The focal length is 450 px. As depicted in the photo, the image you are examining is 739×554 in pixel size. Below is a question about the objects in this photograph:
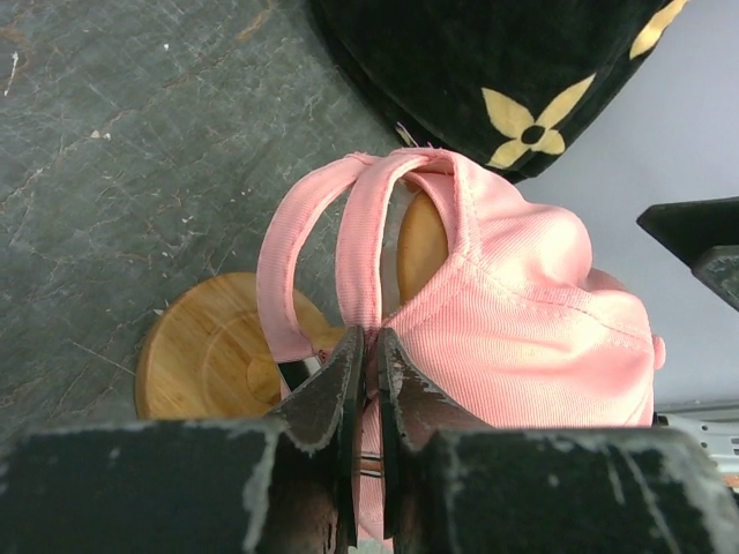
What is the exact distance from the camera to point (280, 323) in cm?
16.9

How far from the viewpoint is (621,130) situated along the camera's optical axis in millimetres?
583

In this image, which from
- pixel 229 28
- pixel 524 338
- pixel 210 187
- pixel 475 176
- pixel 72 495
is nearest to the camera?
pixel 72 495

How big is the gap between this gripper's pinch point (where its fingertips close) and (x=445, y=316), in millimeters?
26

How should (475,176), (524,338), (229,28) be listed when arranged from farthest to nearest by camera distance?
1. (229,28)
2. (475,176)
3. (524,338)

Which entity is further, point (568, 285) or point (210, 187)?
point (210, 187)

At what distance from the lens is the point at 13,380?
0.235 m

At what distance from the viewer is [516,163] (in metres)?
0.580

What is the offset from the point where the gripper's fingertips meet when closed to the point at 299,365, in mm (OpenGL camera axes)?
(-26, -14, -19)

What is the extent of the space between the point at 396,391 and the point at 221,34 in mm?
427

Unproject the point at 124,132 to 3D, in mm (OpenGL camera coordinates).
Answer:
(-179, 102, -317)

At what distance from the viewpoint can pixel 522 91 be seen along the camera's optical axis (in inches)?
18.50

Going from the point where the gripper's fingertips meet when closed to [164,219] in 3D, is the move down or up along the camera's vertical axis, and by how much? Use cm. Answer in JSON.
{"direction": "up", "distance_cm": 5.9}

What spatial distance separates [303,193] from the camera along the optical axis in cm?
17.3

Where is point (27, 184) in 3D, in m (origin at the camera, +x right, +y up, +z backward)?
(-0.208, 0.055, -0.265)

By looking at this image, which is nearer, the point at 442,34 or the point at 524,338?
the point at 524,338

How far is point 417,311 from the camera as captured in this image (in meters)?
0.150

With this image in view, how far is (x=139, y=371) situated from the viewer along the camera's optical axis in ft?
0.888

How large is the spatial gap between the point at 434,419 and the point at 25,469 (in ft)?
0.184

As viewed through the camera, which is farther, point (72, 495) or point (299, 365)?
point (299, 365)

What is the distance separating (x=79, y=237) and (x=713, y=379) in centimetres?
85.2

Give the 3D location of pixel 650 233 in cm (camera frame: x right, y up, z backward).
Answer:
(15.0, 2.3, -24.4)

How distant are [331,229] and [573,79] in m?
0.297

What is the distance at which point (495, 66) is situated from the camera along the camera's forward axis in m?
0.447

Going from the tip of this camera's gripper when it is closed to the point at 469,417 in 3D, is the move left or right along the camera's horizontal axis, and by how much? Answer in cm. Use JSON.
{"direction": "right", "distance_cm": 1.8}

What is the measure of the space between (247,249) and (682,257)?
0.973 ft

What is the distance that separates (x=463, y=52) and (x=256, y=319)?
1.068 feet
